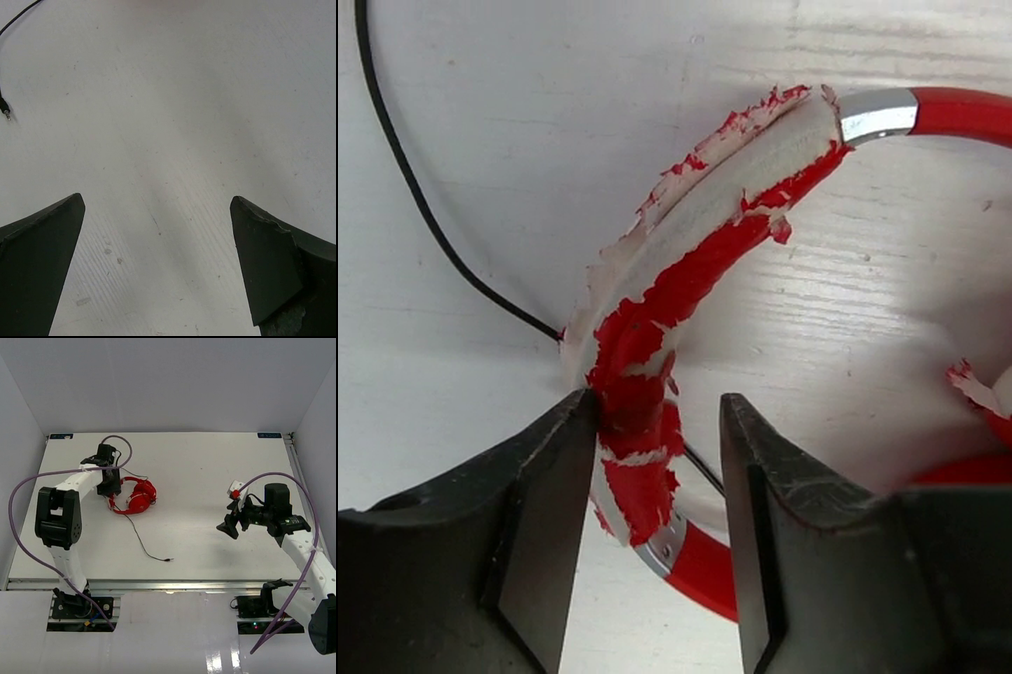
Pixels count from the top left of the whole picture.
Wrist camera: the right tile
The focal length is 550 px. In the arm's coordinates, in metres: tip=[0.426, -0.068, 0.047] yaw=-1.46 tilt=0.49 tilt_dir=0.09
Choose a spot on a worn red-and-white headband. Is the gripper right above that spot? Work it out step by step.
Worn red-and-white headband: at (700, 226)
Going straight down, the gripper lands at: (655, 404)
Error right in the picture ≈ 0.011 m
Error up in the picture ≈ 0.050 m
Picture right, in the arm's axes = (cos(yaw), sin(yaw)) = (cos(-1.46), sin(-1.46)) = (0.111, -0.994)
Picture up, in the arm's axes = (-sin(yaw), cos(yaw)) = (0.994, 0.111)
Move = error right * picture right + error up * picture up = 0.011 * (0.111, -0.994) + 0.050 * (0.994, 0.111) = (0.051, -0.005) m
New position = tip + move = (0.426, -0.068) + (0.051, -0.005) = (0.477, -0.073) m
Length of the move = sqrt(0.051^2 + (-0.005)^2) = 0.051 m
Lined up (within 0.02 m)? 0.051 >= 0.02, so no
